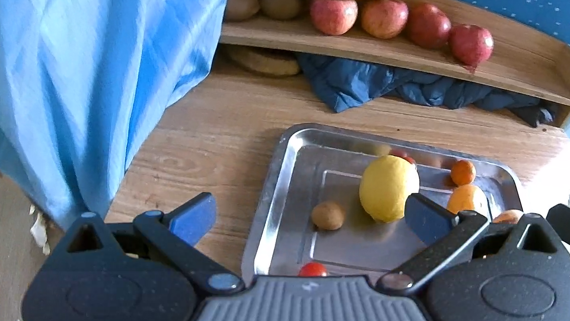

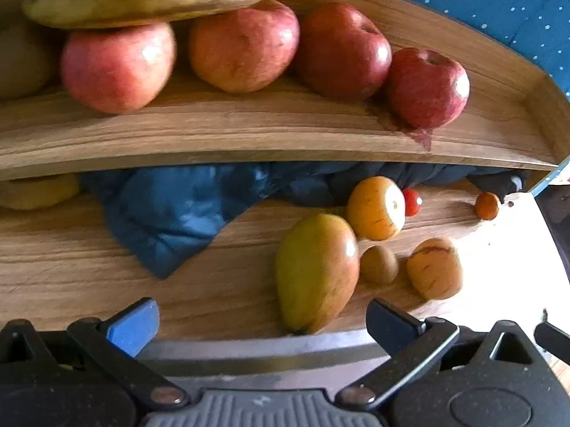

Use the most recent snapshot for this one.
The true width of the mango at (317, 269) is 50 millimetres.
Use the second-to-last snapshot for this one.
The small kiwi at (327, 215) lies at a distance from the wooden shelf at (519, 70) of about 423 millimetres.
